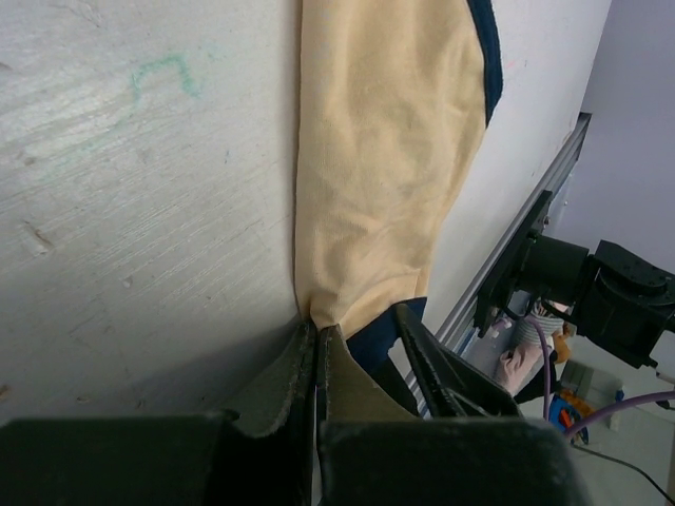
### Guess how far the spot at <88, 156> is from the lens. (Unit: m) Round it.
Depth: 0.07 m.

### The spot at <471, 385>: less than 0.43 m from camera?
yes

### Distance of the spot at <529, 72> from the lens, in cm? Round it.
The depth is 28 cm.

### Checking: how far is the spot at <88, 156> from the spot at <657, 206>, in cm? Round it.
Estimated: 73 cm.

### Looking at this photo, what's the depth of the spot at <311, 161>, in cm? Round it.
It's about 11 cm away.

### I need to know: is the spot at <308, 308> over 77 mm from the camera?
yes

